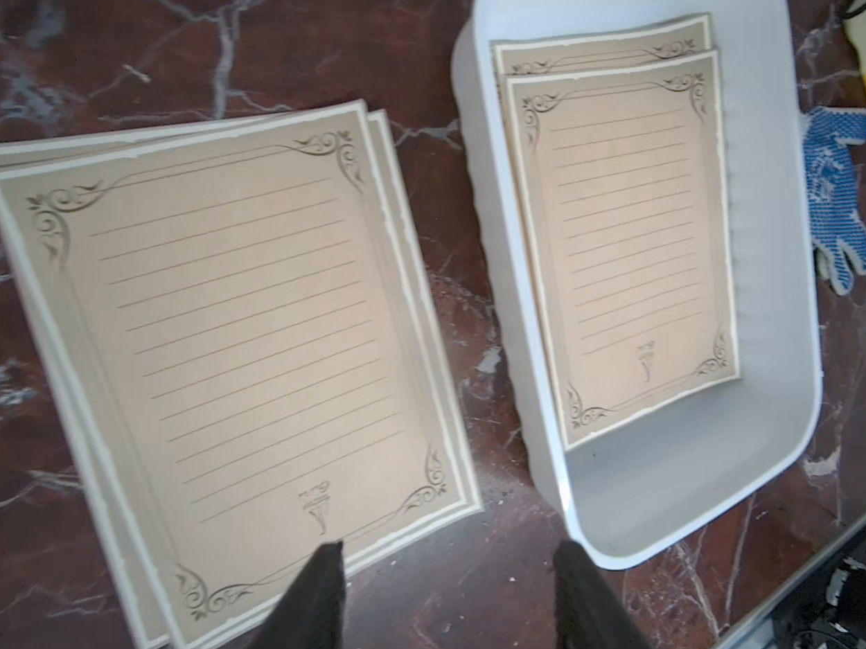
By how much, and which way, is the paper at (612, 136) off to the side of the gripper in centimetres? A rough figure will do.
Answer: Right by 12 cm.
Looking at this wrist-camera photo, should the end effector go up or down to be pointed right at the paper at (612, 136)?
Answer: Up.
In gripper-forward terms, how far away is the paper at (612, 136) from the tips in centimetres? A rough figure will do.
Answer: 31 cm.
